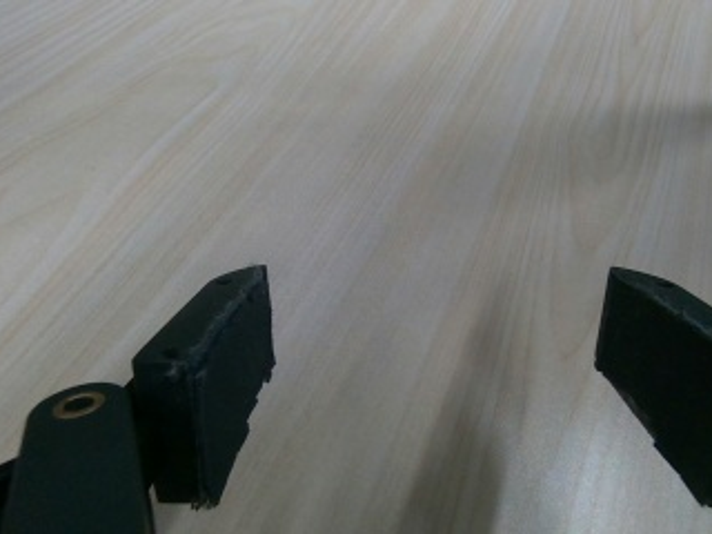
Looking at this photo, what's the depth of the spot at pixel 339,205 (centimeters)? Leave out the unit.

17.4

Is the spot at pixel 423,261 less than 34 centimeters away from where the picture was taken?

yes

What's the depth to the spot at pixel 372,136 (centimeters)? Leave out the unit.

19.5

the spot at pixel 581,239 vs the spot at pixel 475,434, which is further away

spot at pixel 581,239

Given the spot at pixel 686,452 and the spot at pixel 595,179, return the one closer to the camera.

spot at pixel 686,452

